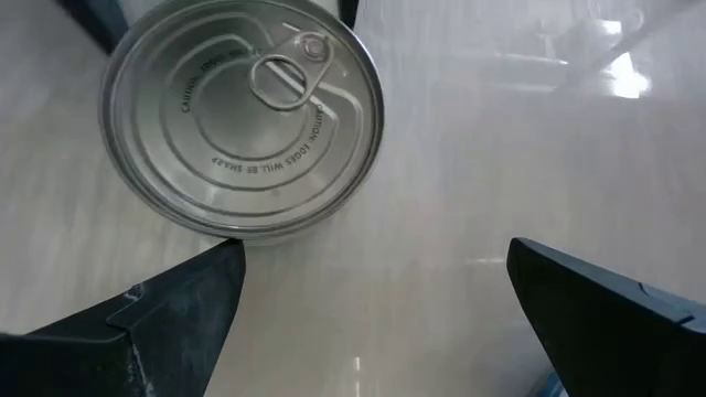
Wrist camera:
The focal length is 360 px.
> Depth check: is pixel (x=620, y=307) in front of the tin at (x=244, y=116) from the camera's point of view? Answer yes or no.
Yes
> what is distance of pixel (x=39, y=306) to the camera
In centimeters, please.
About 11.5 cm
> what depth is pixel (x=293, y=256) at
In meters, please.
About 0.135 m
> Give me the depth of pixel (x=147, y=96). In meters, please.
About 0.107 m
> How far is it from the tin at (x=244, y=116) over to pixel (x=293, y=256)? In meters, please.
About 0.054 m
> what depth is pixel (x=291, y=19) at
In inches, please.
About 4.8 in
